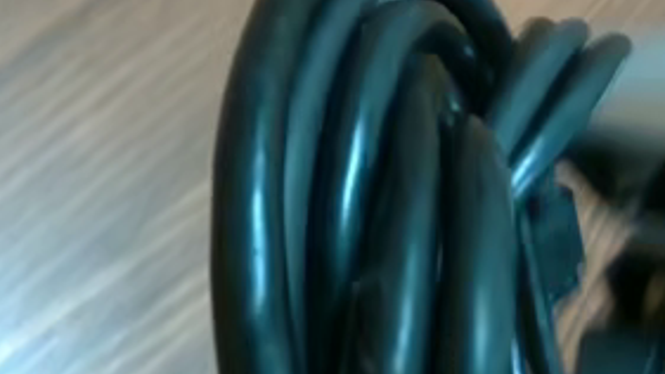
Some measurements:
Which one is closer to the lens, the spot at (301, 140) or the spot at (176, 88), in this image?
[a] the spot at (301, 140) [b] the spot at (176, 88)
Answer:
[a]
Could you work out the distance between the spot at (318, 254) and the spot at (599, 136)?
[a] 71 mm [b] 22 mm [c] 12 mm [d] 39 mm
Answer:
[a]
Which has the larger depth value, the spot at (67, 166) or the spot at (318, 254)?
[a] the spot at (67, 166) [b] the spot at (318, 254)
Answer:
[a]
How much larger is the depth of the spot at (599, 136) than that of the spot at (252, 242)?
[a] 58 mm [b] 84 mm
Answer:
[a]
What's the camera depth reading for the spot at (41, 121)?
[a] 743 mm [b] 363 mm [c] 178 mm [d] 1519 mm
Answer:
[b]
